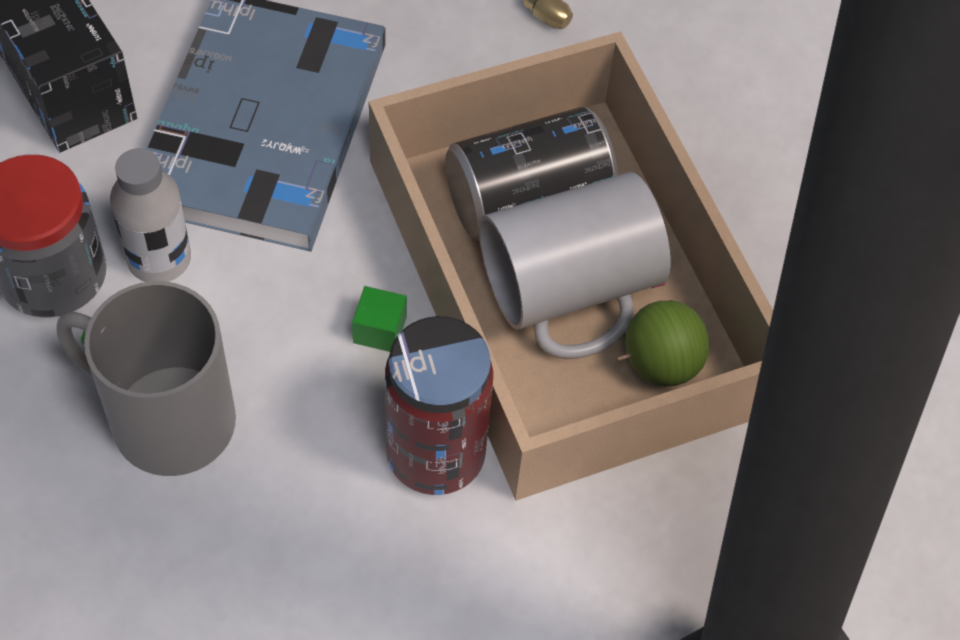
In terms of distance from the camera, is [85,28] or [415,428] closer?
[415,428]

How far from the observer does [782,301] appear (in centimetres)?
65.1

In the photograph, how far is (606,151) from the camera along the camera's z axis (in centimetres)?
118.6

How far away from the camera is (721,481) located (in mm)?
1136

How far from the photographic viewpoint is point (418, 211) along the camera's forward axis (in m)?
1.149

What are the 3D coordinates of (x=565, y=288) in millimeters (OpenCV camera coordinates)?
(58, -21, 1118)

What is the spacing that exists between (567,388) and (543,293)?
3.36 inches

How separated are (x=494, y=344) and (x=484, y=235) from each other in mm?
78

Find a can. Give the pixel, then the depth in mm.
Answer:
[527, 163], 1174 mm

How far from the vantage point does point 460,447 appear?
106.0cm

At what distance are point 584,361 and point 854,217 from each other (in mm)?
609

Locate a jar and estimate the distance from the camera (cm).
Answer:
(437, 404), 100.8 cm

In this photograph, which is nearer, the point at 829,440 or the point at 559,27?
the point at 829,440

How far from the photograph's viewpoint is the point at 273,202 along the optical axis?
3.970ft

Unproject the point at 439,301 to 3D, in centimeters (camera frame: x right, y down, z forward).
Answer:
(-2.9, -1.3, 116.6)

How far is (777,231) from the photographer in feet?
4.078

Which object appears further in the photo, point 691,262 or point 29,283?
point 691,262

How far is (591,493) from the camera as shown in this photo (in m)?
1.127

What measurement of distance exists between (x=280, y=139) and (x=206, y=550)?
324 mm
